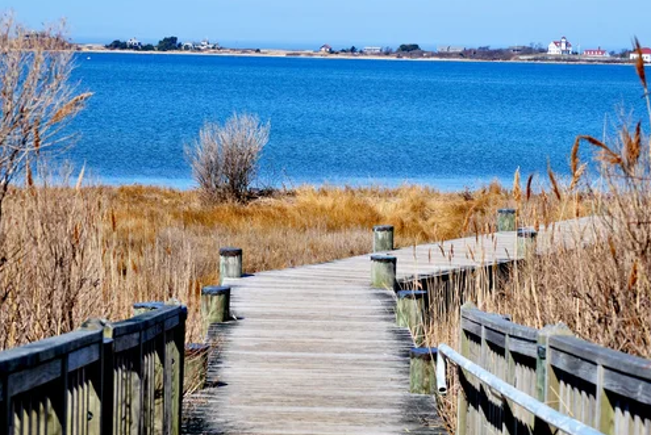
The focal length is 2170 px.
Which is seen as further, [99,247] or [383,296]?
[383,296]

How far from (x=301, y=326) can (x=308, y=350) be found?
6.17 ft

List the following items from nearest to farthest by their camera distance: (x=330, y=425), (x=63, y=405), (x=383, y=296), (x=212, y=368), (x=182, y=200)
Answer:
(x=63, y=405), (x=330, y=425), (x=212, y=368), (x=383, y=296), (x=182, y=200)

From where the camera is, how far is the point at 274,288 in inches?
945

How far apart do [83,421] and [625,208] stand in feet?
14.8

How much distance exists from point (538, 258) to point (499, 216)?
18.5 m

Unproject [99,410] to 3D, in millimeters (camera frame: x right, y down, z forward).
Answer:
(-812, 694, 7771)

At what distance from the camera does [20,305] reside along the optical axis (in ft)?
45.1

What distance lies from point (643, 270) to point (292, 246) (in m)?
22.0

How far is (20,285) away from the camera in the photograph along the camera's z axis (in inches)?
537

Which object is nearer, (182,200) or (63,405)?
(63,405)

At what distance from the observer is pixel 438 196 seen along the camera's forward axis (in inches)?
1893

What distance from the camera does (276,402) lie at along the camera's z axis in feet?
49.1

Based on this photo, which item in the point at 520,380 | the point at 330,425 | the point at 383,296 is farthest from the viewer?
the point at 383,296

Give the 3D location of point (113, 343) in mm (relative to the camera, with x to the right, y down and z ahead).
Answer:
(-782, 466, 7995)

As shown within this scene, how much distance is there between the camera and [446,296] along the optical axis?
25.4 m

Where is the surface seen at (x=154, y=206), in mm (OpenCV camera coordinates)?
(-3288, -202, 41647)

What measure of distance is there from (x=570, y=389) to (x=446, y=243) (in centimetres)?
2405

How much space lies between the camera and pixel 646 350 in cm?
981

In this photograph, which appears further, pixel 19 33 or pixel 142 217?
pixel 142 217

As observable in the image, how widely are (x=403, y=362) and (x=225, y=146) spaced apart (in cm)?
2873

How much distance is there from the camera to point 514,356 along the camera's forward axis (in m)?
8.66

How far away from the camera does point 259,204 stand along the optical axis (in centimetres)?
4462
